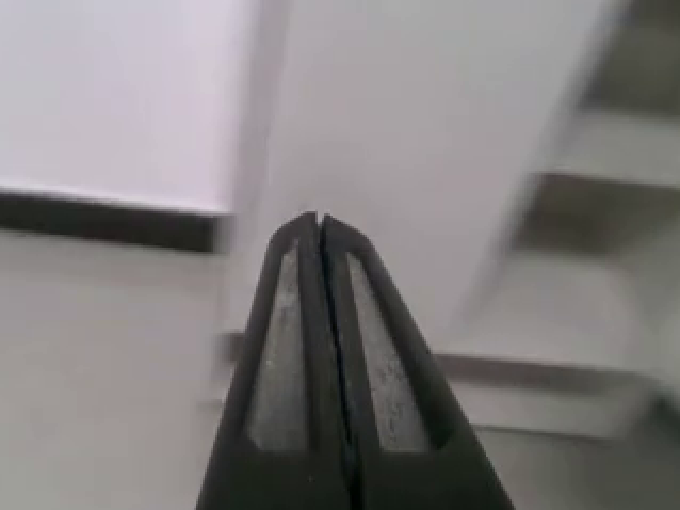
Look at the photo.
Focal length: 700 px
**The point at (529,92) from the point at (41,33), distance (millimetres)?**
472mm

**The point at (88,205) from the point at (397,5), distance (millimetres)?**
498mm

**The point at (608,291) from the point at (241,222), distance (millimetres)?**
430mm

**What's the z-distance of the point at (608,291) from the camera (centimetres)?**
78cm

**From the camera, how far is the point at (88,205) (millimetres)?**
804mm

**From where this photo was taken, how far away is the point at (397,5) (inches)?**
18in

